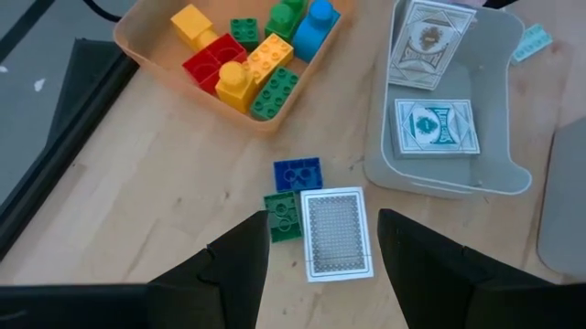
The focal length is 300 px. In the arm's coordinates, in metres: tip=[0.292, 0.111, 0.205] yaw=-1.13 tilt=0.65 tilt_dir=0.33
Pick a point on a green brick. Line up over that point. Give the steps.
Green brick: pixel (282, 217)
Going straight down, the gripper lands at: (289, 245)
Gap right in the image ≈ -0.009 m
Gap up in the image ≈ 0.025 m
Image right, in the arm's axes = (cos(yaw), sin(yaw)) = (cos(-1.13), sin(-1.13)) = (0.427, -0.904)
Image up, in the arm's axes = (-sin(yaw), cos(yaw)) = (0.904, 0.427)
Move = gap right × image right + gap up × image up = -0.009 × (0.427, -0.904) + 0.025 × (0.904, 0.427) = (0.019, 0.019) m
New position = tip + move = (0.292, 0.111) + (0.019, 0.019) = (0.311, 0.130) m
Length of the move = √(0.019² + 0.019²) = 0.027 m
Lined up to begin with (within 0.02 m)? 0.027 ≥ 0.02, so no
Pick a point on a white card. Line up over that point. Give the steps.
White card: pixel (338, 231)
Going straight down, the gripper lands at: (289, 245)
Gap right in the image ≈ 0.048 m
Gap up in the image ≈ 0.013 m
Image right, in the arm's axes = (cos(yaw), sin(yaw)) = (cos(-1.13), sin(-1.13)) = (0.427, -0.904)
Image up, in the arm's axes = (-sin(yaw), cos(yaw)) = (0.904, 0.427)
Move = gap right × image right + gap up × image up = 0.048 × (0.427, -0.904) + 0.013 × (0.904, 0.427) = (0.032, -0.038) m
New position = tip + move = (0.292, 0.111) + (0.032, -0.038) = (0.324, 0.073) m
Length of the move = √(0.032² + (-0.038)²) = 0.050 m
Lined up to begin with (within 0.02 m)? 0.050 ≥ 0.02, so no
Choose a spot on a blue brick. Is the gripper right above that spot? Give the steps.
Blue brick: pixel (298, 174)
Going straight down, the gripper lands at: (289, 245)
Gap right in the image ≈ 0.007 m
Gap up in the image ≈ 0.072 m
Image right, in the arm's axes = (cos(yaw), sin(yaw)) = (cos(-1.13), sin(-1.13)) = (0.427, -0.904)
Image up, in the arm's axes = (-sin(yaw), cos(yaw)) = (0.904, 0.427)
Move = gap right × image right + gap up × image up = 0.007 × (0.427, -0.904) + 0.072 × (0.904, 0.427) = (0.068, 0.024) m
New position = tip + move = (0.292, 0.111) + (0.068, 0.024) = (0.360, 0.135) m
Length of the move = √(0.068² + 0.024²) = 0.072 m
Lined up (within 0.02 m)? 0.072 ≥ 0.02, so no
